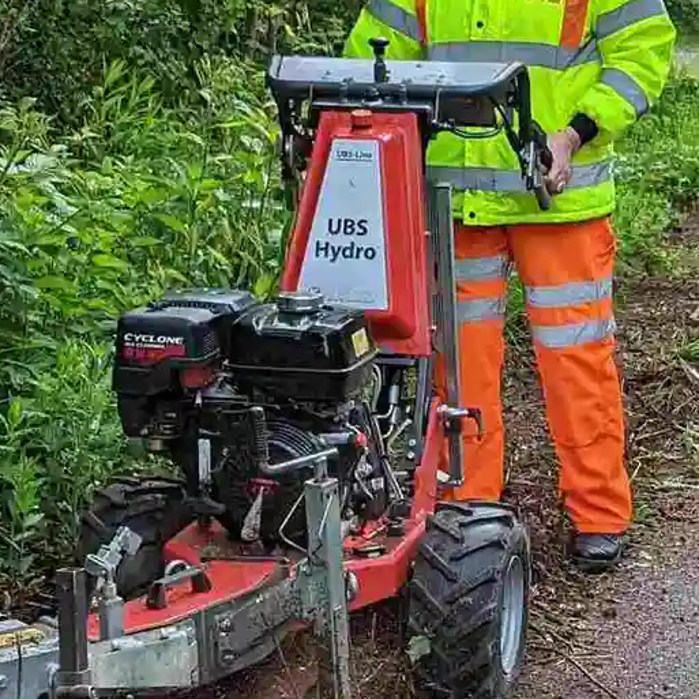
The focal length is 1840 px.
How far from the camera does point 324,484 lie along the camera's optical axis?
3964 millimetres

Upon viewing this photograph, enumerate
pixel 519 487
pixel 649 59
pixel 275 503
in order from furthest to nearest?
pixel 519 487, pixel 649 59, pixel 275 503

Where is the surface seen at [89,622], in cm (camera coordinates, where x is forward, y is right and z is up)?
(372, -53, -55)

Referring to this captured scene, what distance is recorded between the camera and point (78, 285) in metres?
5.98

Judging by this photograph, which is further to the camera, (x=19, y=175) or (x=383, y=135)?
(x=19, y=175)

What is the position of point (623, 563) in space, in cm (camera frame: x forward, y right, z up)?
(569, 84, -66)

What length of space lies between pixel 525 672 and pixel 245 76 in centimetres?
461

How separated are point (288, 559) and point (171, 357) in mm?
542

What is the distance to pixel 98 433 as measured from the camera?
540cm

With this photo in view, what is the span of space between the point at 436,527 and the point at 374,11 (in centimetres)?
180

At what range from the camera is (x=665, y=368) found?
758cm

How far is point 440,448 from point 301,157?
881 millimetres

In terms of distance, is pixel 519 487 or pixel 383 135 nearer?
pixel 383 135

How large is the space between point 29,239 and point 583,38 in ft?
6.06

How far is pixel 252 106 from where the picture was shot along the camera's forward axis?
8118 millimetres

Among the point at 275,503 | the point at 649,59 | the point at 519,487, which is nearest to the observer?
the point at 275,503

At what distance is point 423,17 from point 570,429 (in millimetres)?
1301

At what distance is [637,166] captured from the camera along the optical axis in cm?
1171

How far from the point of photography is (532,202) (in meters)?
5.35

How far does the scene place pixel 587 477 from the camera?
5.57 meters

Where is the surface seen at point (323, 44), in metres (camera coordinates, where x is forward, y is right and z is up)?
(10.04, -0.14, 1.66)

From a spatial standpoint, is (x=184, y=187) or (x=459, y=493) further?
(x=184, y=187)

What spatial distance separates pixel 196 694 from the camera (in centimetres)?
423
